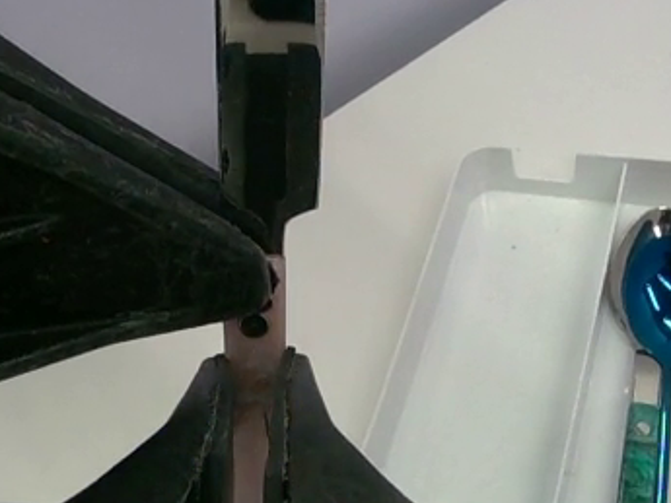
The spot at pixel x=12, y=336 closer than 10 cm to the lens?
No
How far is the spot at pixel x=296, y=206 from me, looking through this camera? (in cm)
13.7
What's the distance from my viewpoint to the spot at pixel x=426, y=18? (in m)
0.538
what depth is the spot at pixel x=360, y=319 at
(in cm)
40.7
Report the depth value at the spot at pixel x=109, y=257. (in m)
0.125
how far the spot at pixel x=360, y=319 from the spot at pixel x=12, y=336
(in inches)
11.3
